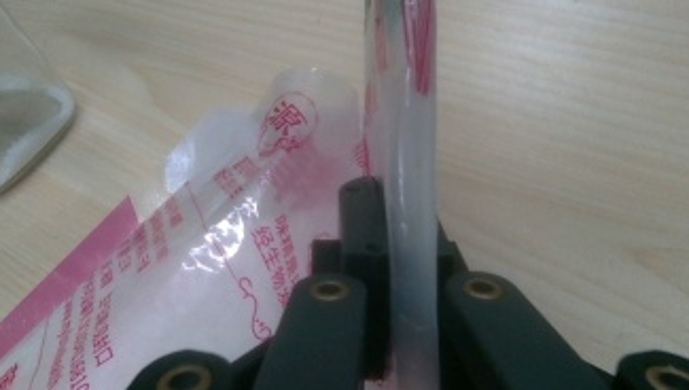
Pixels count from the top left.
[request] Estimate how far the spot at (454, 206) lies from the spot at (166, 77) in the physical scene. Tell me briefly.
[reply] Around 15.6 centimeters.
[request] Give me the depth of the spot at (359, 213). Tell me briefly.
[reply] Looks like 9.1 centimeters.
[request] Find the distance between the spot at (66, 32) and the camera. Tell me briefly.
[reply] Roughly 26.2 centimeters from the viewpoint.
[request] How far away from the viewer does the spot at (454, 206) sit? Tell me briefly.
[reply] Around 16.5 centimeters.
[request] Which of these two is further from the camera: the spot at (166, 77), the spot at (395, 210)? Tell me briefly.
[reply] The farther one is the spot at (166, 77).
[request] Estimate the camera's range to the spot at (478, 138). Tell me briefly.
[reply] The camera is 18.1 centimeters from the spot at (478, 138).
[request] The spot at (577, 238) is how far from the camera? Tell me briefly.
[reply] 15.3 centimeters from the camera.
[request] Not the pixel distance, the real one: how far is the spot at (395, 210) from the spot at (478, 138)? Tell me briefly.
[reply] Roughly 11.0 centimeters in a straight line.
